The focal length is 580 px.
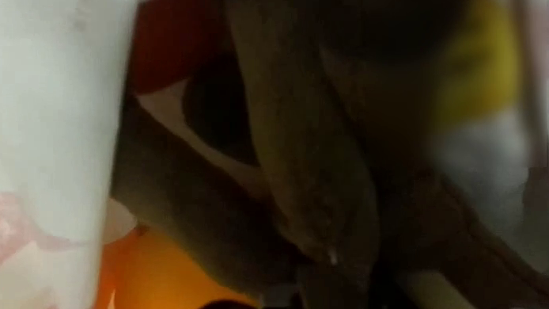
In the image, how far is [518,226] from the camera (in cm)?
19.7

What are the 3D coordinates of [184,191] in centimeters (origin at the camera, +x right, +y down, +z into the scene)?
(-2.3, 0.9, 14.7)

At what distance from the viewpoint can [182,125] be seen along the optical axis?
0.159 m

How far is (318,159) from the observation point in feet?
0.460

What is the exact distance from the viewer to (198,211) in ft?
0.480

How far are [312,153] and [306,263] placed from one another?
3.3 cm

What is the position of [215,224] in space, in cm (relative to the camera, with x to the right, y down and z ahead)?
(-1.5, 1.8, 14.6)

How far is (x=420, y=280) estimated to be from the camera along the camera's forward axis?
0.133 m

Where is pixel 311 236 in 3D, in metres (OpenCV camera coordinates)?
(0.009, 0.020, 0.138)

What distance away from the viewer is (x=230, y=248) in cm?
14.5

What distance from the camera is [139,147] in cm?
14.6

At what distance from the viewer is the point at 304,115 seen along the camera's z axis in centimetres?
14.1

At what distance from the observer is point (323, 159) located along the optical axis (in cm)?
14.0
